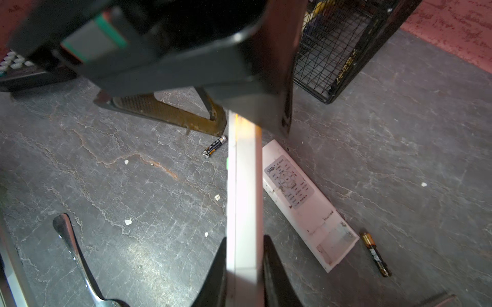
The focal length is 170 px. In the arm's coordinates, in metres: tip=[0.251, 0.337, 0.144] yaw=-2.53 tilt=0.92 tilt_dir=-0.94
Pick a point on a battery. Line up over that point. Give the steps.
Battery: pixel (366, 237)
Spot straight below the gripper: (243, 243)
Gap right in the image ≈ 0.146 m
Gap up in the image ≈ 0.005 m
Image right, in the arm's axes = (cos(yaw), sin(yaw)) = (cos(-2.53), sin(-2.53)) = (-0.819, -0.574)
Image up, in the arm's axes = (-sin(yaw), cos(yaw)) = (0.574, -0.819)
Move = gap right × image right + gap up × image up = 0.146 × (-0.819, -0.574) + 0.005 × (0.574, -0.819) = (-0.117, -0.088) m
Goal = tip + move = (0.251, 0.337) + (-0.117, -0.088) = (0.134, 0.249) m
Length of the move = √((-0.117)² + (-0.088)²) = 0.146 m
Lined up before moving (within 0.02 m)? 0.146 ≥ 0.02, so no
